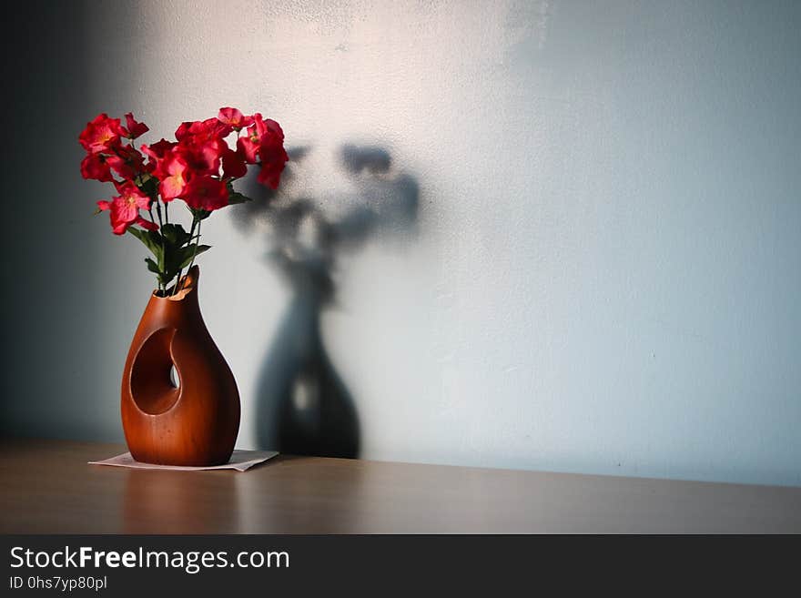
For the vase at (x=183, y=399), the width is 0.4 ft.
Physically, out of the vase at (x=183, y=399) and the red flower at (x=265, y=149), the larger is the vase.
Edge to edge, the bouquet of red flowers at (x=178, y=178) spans 0.6 ft.
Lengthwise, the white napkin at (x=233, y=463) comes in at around 0.6 ft.
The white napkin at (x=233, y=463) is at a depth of 4.2 ft.
